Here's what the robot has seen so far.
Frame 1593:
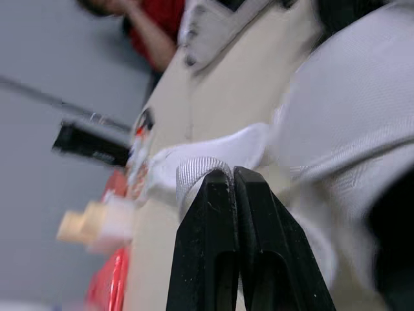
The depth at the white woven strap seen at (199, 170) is 9.8 cm.
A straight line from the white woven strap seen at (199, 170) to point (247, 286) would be 4.6 cm long.
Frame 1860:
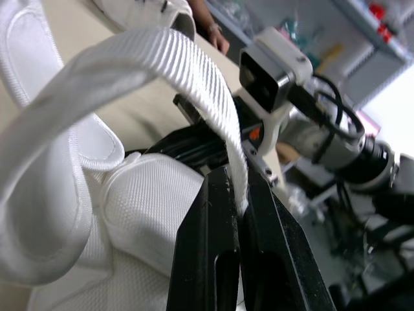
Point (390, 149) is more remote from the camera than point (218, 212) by 22.4 cm.
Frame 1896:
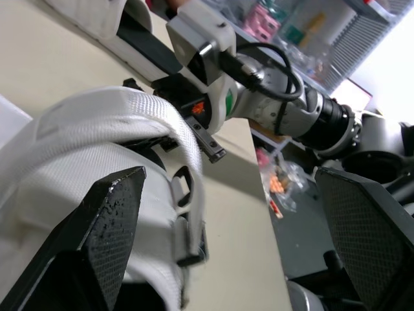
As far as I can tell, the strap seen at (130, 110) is 9.4 cm from the camera.
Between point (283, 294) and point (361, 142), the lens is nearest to point (283, 294).
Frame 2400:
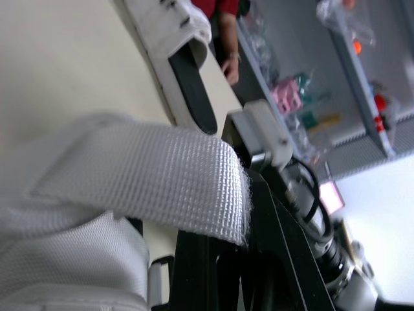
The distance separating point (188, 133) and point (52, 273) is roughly 8.2 cm.
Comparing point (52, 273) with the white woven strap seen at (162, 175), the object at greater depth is point (52, 273).
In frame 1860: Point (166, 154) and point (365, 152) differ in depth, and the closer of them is point (166, 154).
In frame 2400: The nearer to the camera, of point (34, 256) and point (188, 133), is point (188, 133).
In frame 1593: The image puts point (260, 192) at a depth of 7.4 cm.
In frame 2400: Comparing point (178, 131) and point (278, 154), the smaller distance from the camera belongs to point (178, 131).
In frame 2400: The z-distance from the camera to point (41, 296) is 8.7 cm.
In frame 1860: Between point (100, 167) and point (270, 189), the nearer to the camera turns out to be point (270, 189).
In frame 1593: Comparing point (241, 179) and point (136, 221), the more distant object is point (136, 221).
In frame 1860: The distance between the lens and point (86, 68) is 6.6 cm.
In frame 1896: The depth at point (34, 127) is 9.1 cm.
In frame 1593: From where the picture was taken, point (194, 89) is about 46.4 cm away.
